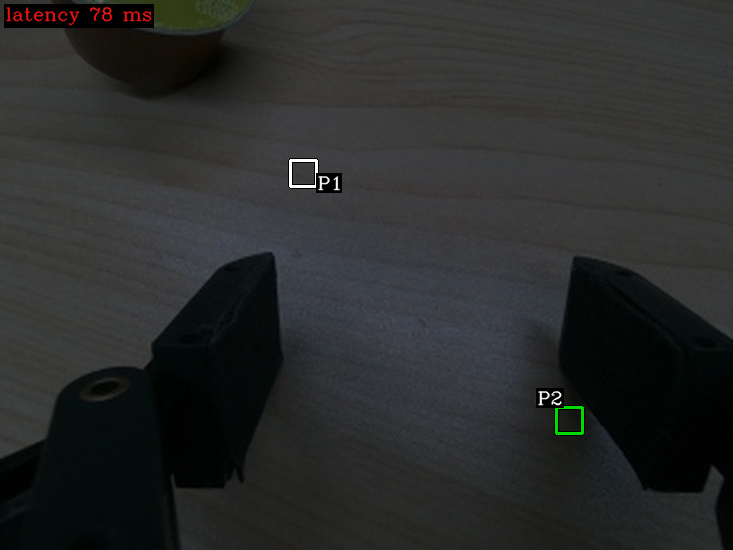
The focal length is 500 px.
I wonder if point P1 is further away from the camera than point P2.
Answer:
yes
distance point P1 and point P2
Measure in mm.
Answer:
They're about 87 mm apart.
